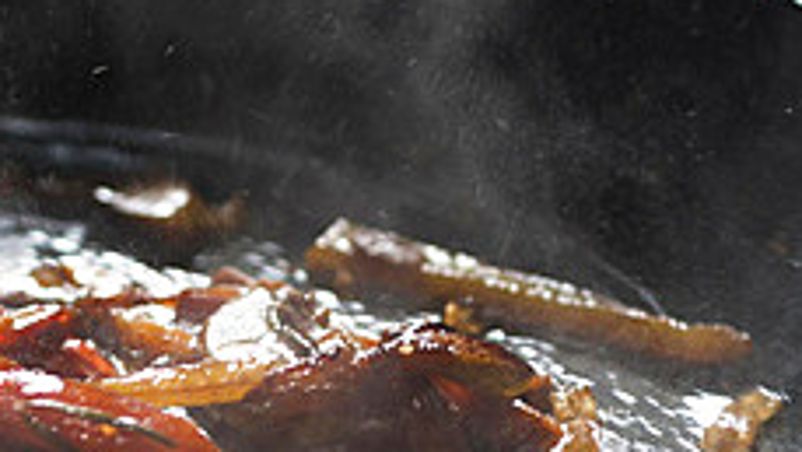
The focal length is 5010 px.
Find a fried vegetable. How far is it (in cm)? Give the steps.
Pixel: (513, 296)
Edge pixels: (309, 243), (747, 352)
Span in pixels = √((747 - 309)² + (352 - 243)²) = 451 px
Actual span ≈ 6.5 cm
Distance = focal length × actual span / span in pixels = 5010 × 6.5 / 451 = 72.2 cm
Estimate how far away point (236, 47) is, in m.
0.80
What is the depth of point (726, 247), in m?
0.74
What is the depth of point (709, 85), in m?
0.75
